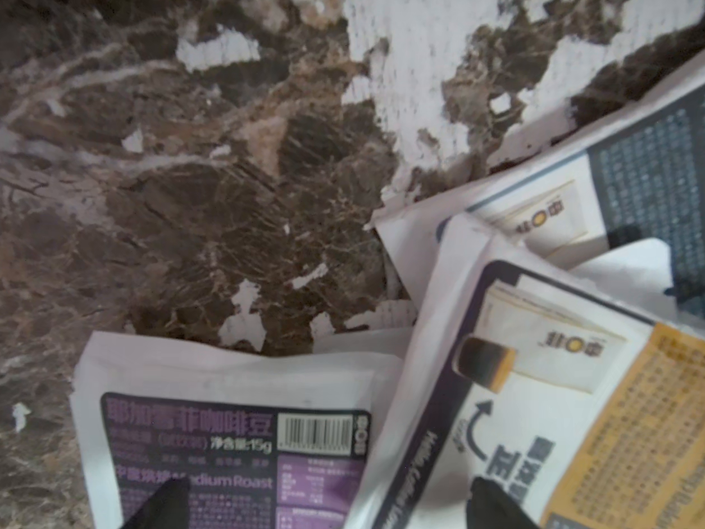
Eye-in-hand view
(1) depth from camera for the surface at column 174, row 376
Answer in millimeters.
Solution: Its depth is about 110 millimeters.
(2) What is the distance between the camera and the yellow-orange-labelled white pouch located at column 688, row 459? Answer in millimeters.
Solution: It's 103 millimeters away.
(3) From where this photo was taken, how far away is the surface at column 525, row 52? Answer in millimeters.
Solution: 104 millimeters.
